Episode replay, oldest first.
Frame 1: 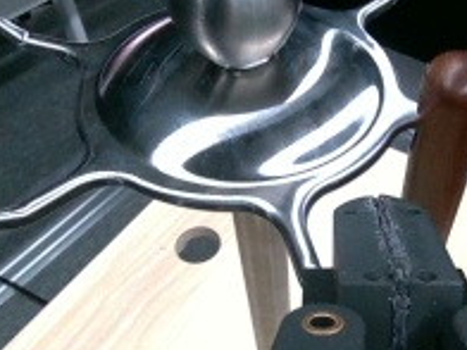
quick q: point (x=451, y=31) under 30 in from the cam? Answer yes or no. no
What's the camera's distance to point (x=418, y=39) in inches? 61.1
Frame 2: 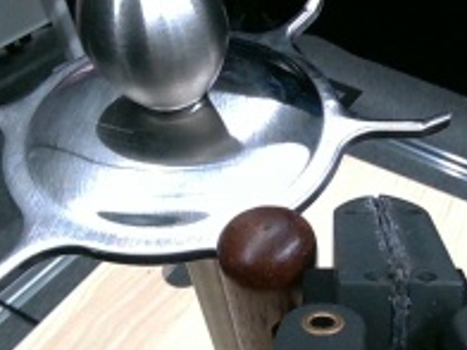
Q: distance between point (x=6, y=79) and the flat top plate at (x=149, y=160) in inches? 84.2
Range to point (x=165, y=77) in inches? 4.5
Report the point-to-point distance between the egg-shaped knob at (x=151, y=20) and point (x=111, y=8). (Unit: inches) 0.3
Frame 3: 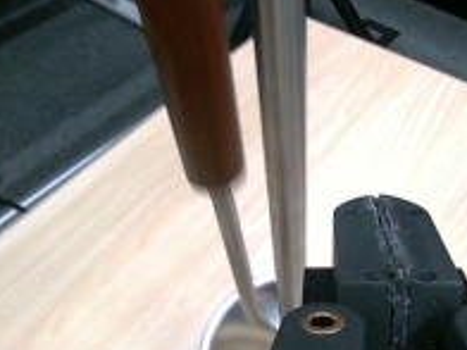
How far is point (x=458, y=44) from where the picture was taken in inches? 65.0
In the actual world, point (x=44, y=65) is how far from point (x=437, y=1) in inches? 49.5
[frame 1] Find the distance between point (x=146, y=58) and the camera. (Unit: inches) 5.5
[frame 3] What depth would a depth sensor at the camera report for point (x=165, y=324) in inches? 17.0
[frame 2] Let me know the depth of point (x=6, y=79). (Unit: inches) 81.9
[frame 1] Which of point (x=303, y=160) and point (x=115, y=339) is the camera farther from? point (x=115, y=339)
